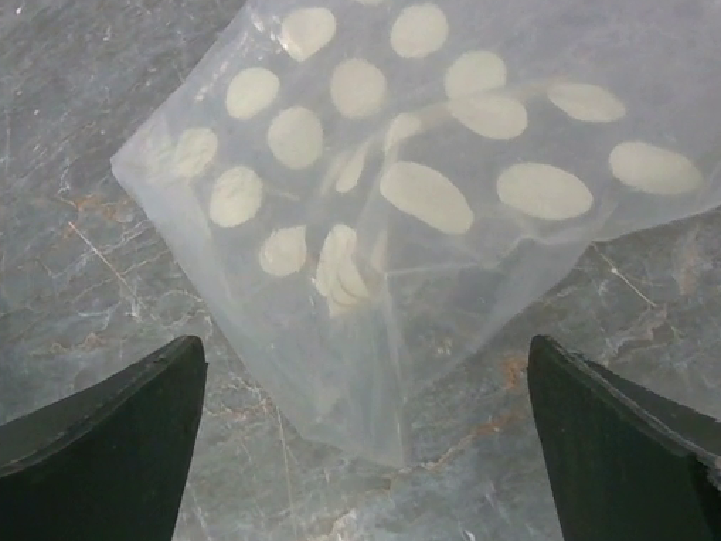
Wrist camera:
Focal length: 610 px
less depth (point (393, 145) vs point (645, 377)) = point (645, 377)
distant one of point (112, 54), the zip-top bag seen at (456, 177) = point (112, 54)
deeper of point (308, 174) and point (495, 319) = point (308, 174)
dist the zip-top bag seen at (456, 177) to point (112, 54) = 242 mm
